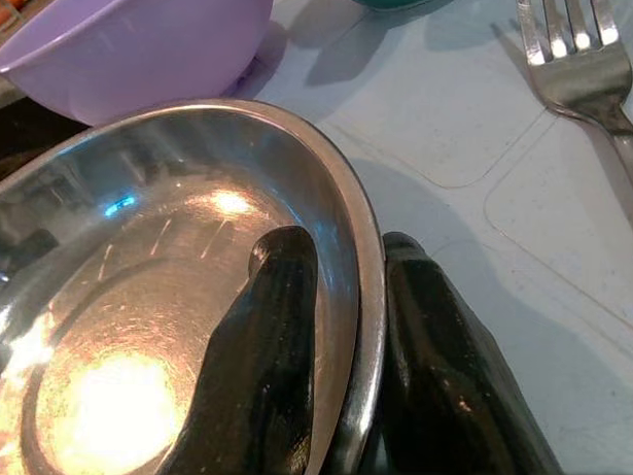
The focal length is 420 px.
Which sits closer to the camera, pixel 78,380 or pixel 249,300, in this frame?
Answer:
pixel 249,300
Report the point-to-point distance between pixel 533,11 and pixel 249,300.
Answer:
approximately 13.5 cm
what depth is pixel 88,404 at
Answer:
approximately 12.8 cm
How far away does pixel 415,305 sit from the point where this was shot?
Answer:
approximately 6.9 cm
